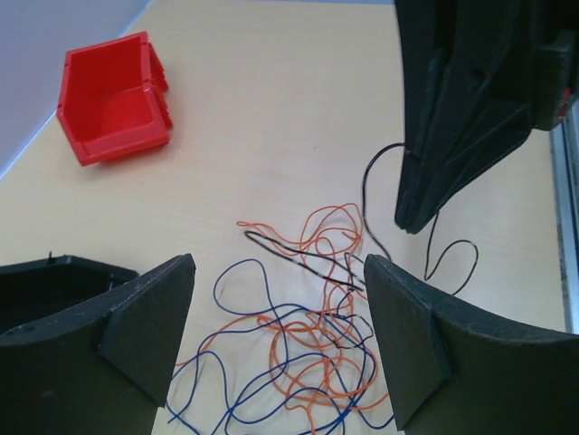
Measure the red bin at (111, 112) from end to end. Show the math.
Real size: about 16.4 cm
Edge pixels: (57, 113), (167, 85)
Size in pixels = sqrt((167 - 57)^2 + (113 - 85)^2) = 114 px
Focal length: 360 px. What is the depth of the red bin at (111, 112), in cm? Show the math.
Distance from the camera = focal length * real size / size in pixels = 360 * 16.4 / 114 = 51.8 cm
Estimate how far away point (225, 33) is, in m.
0.619
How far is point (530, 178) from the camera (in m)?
0.396
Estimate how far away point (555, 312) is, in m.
0.320
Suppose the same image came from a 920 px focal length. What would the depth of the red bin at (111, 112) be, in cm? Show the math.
Distance from the camera = focal length * real size / size in pixels = 920 * 16.4 / 114 = 132.4 cm
